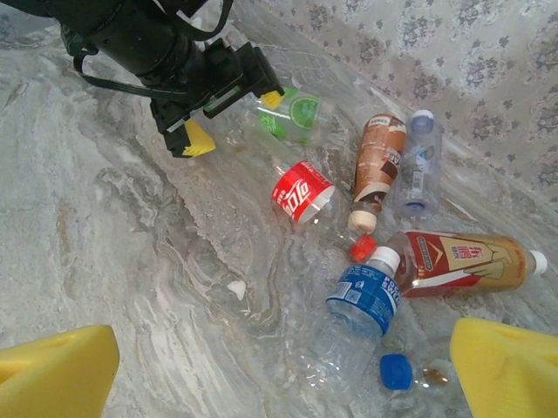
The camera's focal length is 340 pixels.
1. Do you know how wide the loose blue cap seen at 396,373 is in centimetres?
3.0 cm
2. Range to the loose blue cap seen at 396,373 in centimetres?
30.9 cm
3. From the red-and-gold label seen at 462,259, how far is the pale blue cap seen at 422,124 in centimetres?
22.2 cm
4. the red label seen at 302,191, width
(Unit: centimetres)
5.7 cm
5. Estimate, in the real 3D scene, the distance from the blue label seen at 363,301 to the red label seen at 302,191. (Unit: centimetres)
13.3 cm
